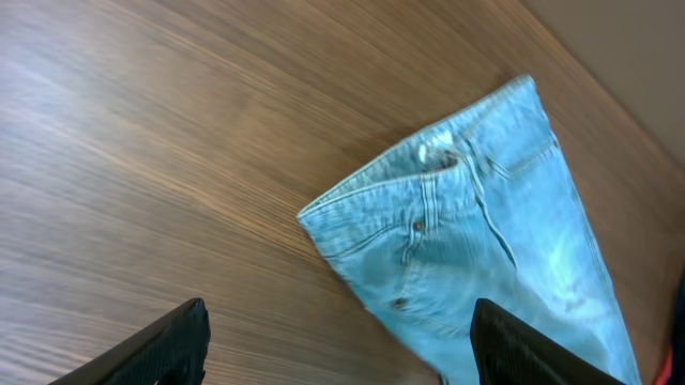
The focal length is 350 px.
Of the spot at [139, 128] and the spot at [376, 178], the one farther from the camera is the spot at [376, 178].
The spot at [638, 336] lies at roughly 51.1 cm from the camera.
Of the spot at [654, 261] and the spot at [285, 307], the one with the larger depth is the spot at [654, 261].
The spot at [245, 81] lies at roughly 28.1 cm from the camera.
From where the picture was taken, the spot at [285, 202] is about 29.3 cm away.
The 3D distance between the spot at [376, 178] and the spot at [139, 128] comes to 19.6 cm.
